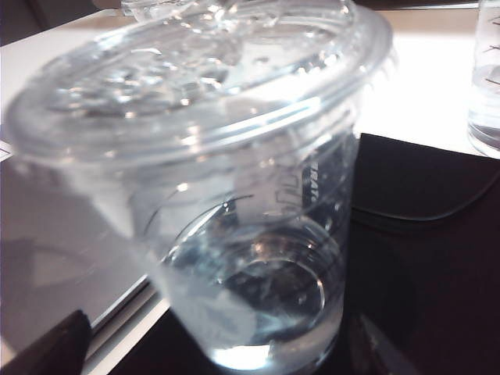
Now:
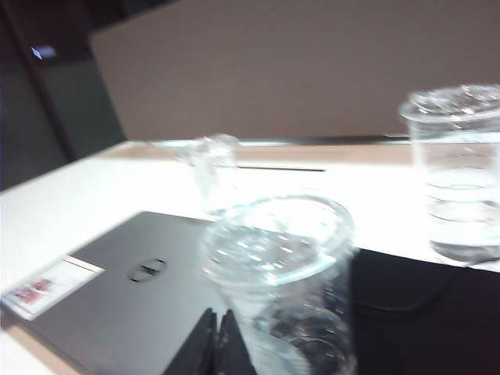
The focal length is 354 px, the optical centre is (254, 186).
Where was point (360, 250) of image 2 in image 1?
[368, 137]
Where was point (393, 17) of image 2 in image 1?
out of view
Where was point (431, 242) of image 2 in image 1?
[474, 127]
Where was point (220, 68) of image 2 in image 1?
out of view
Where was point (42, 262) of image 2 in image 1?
out of view
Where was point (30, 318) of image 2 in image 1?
out of view
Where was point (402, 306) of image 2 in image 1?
[425, 215]
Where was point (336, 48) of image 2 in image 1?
out of view
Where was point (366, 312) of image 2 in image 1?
[368, 221]
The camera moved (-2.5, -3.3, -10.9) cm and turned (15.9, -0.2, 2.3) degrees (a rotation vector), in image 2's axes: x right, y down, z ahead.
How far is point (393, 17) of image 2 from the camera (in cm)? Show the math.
Match in image 1: out of view, so can't triangulate
Depth by eye ≈ 56.0 cm
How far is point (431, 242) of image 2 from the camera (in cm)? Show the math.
Match in image 1: (474, 127)
Lens distortion: small
Without the rotation = (474, 127) rotated by (-15.9, 0.2, -2.3) degrees = (473, 217)
Parallax in x = 473 - 431 = 42 px
Pixels from centre = 473 - 254 = 219 px
Depth = (focal length · move right - pixels from centre · move ahead) / parallax = (354 · (-2.5) - 219 · (-10.9)) / 42 = (-885 - (-2387.1)) / 42 = 1502.1 / 42 = 35.8 cm
